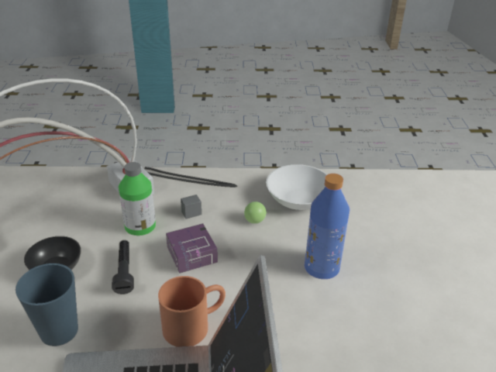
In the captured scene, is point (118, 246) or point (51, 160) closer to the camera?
point (118, 246)

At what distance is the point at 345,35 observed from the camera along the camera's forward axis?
12.718ft

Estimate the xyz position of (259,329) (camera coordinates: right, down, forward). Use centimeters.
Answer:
(1.4, 17.8, 66.1)

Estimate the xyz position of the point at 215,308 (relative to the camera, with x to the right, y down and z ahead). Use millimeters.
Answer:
(-53, 202, 881)

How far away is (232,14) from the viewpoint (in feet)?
11.827

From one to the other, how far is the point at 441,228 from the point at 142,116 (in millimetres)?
2086

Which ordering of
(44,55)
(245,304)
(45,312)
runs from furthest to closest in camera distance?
(44,55), (45,312), (245,304)

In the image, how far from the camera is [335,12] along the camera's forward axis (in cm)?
375.7

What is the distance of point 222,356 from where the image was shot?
758 millimetres

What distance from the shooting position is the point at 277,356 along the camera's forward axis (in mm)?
602

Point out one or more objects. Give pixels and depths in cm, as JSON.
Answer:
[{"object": "ball", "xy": [255, 212], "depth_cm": 106.5}, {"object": "box", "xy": [191, 248], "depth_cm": 97.6}]

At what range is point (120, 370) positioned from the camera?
0.797 m

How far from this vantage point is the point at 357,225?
1.094 meters

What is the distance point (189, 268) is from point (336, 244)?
270 millimetres

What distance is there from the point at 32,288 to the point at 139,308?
6.87 inches

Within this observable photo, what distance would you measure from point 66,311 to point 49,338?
6.1 cm

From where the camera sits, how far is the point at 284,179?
3.898 ft

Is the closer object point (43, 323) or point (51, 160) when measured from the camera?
point (43, 323)
